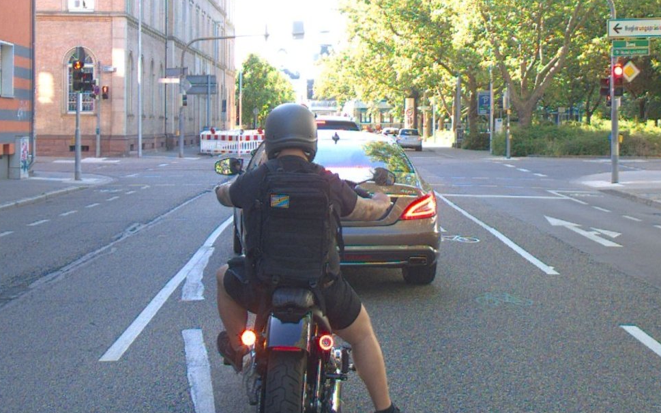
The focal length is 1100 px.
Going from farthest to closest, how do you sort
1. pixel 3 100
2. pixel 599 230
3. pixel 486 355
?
pixel 3 100
pixel 599 230
pixel 486 355

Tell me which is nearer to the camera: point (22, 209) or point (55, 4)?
point (22, 209)

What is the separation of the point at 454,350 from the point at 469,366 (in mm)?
540

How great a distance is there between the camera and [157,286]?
35.4 ft

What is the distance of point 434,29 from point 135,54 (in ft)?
78.7

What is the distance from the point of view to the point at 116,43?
47847 mm

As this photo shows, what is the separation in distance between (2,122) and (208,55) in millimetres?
51212

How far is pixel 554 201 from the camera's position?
2295cm

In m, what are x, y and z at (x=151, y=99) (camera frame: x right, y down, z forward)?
(-8.96, -5.10, 55.02)

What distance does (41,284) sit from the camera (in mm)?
11115

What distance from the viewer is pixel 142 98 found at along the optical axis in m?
48.5

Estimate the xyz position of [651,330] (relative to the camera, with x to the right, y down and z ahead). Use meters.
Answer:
(2.47, 0.90, 8.50)

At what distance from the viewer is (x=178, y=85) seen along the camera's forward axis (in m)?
63.1

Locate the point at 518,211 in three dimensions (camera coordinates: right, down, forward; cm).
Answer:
(342, 8, 2009)

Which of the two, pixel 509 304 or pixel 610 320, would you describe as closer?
pixel 610 320

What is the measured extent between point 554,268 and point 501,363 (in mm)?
4924

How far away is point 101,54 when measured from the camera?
48.0 metres

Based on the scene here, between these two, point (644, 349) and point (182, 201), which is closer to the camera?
point (644, 349)

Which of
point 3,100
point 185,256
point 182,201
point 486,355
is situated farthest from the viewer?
point 3,100

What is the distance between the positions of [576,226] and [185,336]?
10.4 metres

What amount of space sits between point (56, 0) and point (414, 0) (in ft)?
92.1

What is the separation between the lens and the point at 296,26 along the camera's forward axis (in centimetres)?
5158

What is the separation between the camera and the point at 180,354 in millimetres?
7554
